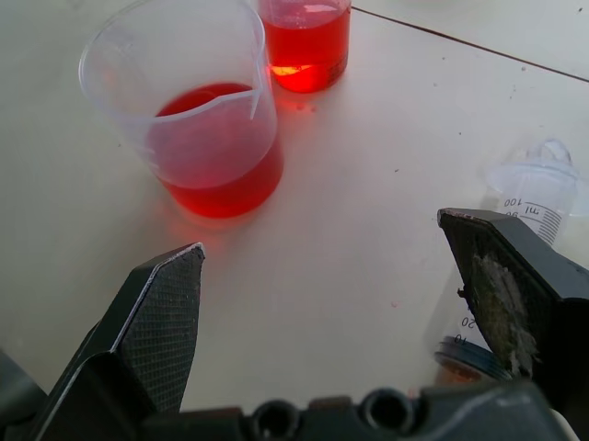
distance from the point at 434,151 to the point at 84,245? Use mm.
226 millimetres
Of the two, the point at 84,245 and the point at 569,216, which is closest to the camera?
the point at 569,216
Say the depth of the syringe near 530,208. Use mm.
201 millimetres
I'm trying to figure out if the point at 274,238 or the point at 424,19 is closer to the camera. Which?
the point at 274,238
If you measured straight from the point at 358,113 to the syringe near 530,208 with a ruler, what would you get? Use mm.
117 millimetres
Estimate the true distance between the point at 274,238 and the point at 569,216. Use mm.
161 millimetres
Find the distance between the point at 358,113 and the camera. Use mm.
243 millimetres
